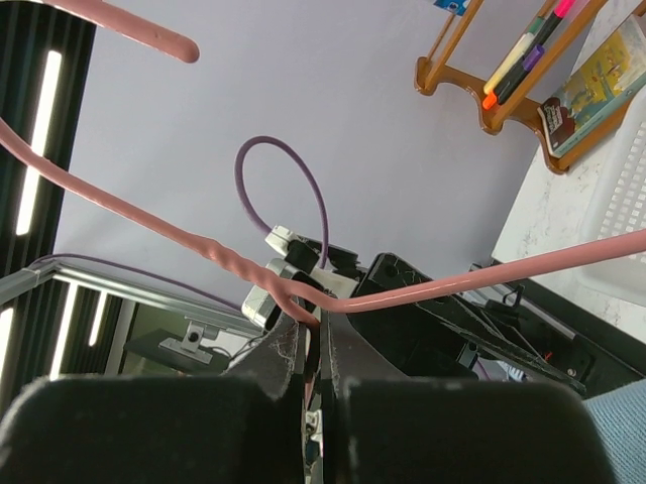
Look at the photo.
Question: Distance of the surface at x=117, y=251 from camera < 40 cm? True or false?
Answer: false

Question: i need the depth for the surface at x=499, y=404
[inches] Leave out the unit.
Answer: 1.3

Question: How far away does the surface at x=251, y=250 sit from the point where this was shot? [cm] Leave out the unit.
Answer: 89.3

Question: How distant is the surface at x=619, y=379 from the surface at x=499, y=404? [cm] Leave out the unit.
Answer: 61.4

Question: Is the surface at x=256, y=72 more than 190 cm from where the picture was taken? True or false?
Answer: false

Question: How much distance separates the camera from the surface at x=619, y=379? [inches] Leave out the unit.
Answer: 19.6

